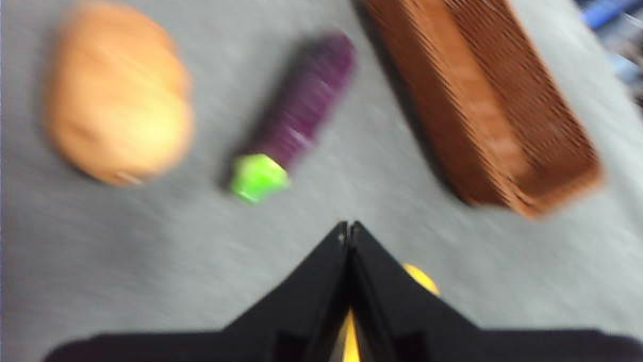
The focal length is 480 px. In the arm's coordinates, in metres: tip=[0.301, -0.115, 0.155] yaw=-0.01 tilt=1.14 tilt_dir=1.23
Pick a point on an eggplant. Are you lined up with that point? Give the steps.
Eggplant: at (298, 110)
Spot straight below the gripper: (172, 360)
Offset right in the image ≈ 0.037 m
Offset up in the image ≈ 0.149 m
Image right, in the arm's axes = (cos(yaw), sin(yaw)) = (cos(-0.01), sin(-0.01)) = (1.000, -0.010)
Image up, in the arm's axes = (-sin(yaw), cos(yaw)) = (0.010, 1.000)
Move = offset right * image right + offset up * image up = 0.037 * (1.000, -0.010) + 0.149 * (0.010, 1.000) = (0.038, 0.149) m
Target = tip + move = (0.301, -0.115) + (0.038, 0.149) = (0.339, 0.034) m
Distance to move = sqrt(0.038^2 + 0.149^2) = 0.154 m
Lined up (within 0.02 m)? 0.154 >= 0.02, so no
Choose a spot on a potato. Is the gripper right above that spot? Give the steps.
Potato: at (115, 92)
Spot straight below the gripper: (172, 360)
Offset right in the image ≈ -0.066 m
Offset up in the image ≈ 0.098 m
Image right, in the arm's axes = (cos(yaw), sin(yaw)) = (cos(-0.01), sin(-0.01)) = (1.000, -0.010)
Image up, in the arm's axes = (-sin(yaw), cos(yaw)) = (0.010, 1.000)
Move = offset right * image right + offset up * image up = -0.066 * (1.000, -0.010) + 0.098 * (0.010, 1.000) = (-0.065, 0.099) m
Target = tip + move = (0.301, -0.115) + (-0.065, 0.099) = (0.236, -0.016) m
Distance to move = sqrt((-0.065)^2 + 0.099^2) = 0.118 m
Lined up (within 0.02 m)? 0.118 >= 0.02, so no
